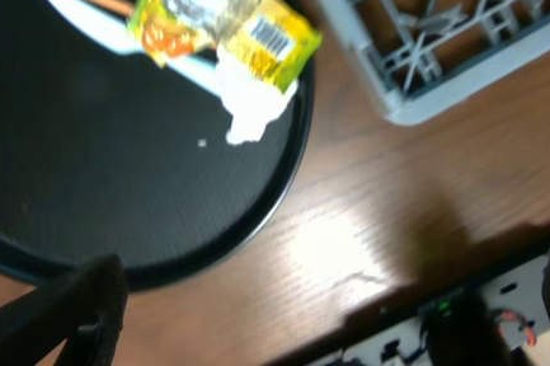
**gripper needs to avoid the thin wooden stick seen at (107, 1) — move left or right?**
right

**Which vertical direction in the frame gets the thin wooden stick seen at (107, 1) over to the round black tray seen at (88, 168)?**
down

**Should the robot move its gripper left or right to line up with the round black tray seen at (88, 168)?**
left

